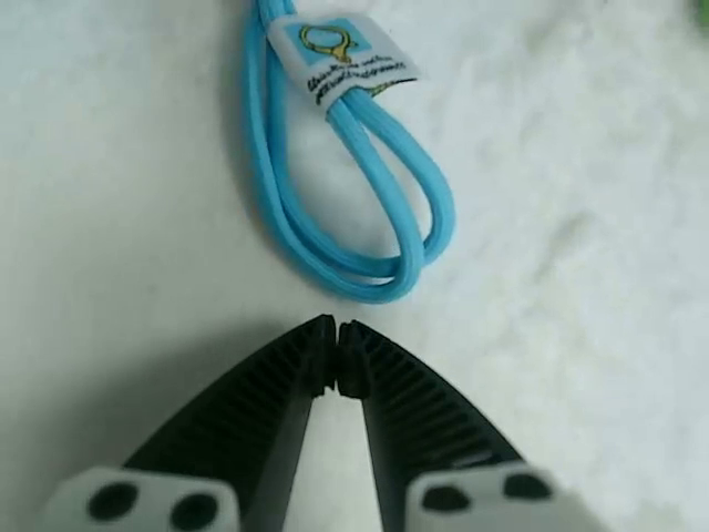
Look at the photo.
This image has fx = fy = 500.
the point at (134, 17) camera range ... 15.6 centimetres
the point at (492, 305) camera range ... 18.1 centimetres
the point at (174, 324) camera range ... 15.2 centimetres
the point at (301, 141) camera range ... 16.7 centimetres
the point at (191, 20) camera range ... 15.8 centimetres
the point at (153, 207) camera range ... 15.3 centimetres
3D dist the point at (132, 253) to the point at (174, 324) ... 2.5 centimetres
camera depth of the point at (132, 253) ... 15.1 centimetres
